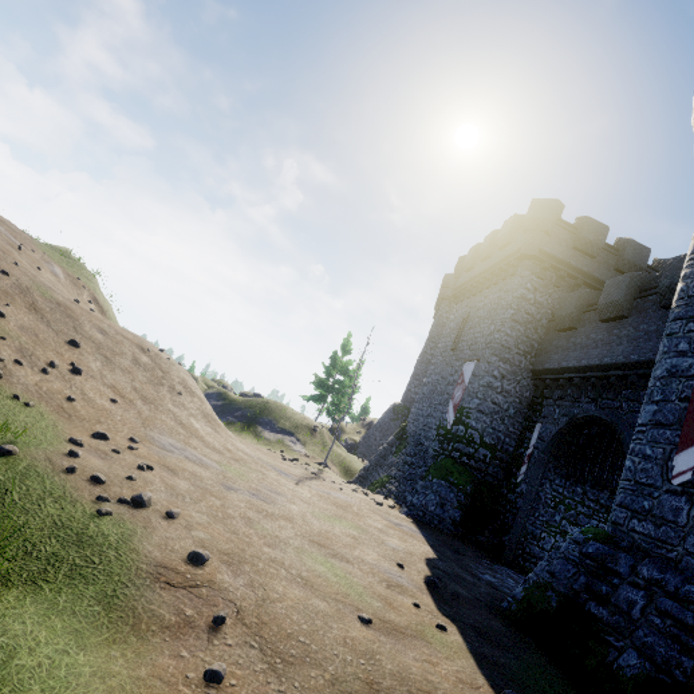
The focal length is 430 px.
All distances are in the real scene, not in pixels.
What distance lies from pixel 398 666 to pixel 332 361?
41.3 meters

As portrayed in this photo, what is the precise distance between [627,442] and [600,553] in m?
5.83

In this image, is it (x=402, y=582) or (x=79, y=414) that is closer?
(x=402, y=582)

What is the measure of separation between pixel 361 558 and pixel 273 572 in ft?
11.4

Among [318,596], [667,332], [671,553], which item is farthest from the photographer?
[667,332]

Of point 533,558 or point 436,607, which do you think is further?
point 533,558

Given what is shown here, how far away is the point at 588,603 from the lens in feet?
30.4

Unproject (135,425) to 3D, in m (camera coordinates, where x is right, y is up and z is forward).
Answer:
(-5.48, -2.01, 11.49)

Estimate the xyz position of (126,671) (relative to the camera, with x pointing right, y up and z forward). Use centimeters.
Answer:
(-205, -302, 427)

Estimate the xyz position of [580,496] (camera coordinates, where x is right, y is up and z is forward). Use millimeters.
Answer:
(9996, -6328, 18418)

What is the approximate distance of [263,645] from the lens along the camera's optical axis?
16.9 ft

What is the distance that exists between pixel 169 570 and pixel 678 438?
1036 centimetres

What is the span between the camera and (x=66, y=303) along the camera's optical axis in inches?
623

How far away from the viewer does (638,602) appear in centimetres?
828

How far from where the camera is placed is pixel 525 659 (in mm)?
8124

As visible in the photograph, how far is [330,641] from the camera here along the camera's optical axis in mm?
5709

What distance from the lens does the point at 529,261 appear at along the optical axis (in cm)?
2204

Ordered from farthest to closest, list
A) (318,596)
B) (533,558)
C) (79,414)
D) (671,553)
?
(533,558) → (79,414) → (671,553) → (318,596)

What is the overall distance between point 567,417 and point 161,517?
16.3m

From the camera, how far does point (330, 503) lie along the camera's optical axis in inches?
560

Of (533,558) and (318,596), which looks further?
(533,558)

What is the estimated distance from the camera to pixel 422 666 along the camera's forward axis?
612 centimetres

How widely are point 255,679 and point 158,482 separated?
477cm
